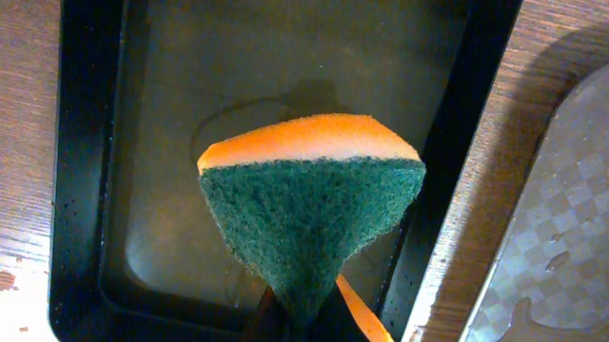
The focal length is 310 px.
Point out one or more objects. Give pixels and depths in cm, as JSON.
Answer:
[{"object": "sponge", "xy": [309, 218], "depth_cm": 6.7}]

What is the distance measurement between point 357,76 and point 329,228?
0.123 m

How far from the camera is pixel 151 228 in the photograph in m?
0.190

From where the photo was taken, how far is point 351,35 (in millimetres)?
165

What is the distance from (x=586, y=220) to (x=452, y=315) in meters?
0.102

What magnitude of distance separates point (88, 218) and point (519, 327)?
28.0 cm

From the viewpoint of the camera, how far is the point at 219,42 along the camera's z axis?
16.6 centimetres

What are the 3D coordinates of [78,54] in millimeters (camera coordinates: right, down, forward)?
(-104, -54, 140)

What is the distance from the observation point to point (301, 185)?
0.065 metres

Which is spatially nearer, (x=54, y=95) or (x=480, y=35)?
(x=480, y=35)

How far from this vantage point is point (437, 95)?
170mm

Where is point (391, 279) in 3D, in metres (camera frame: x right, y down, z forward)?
(0.051, 0.065, 0.184)

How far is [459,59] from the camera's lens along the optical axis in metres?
0.162

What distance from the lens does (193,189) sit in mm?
184

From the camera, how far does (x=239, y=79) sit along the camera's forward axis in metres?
0.170

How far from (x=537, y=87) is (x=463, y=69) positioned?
0.179 feet
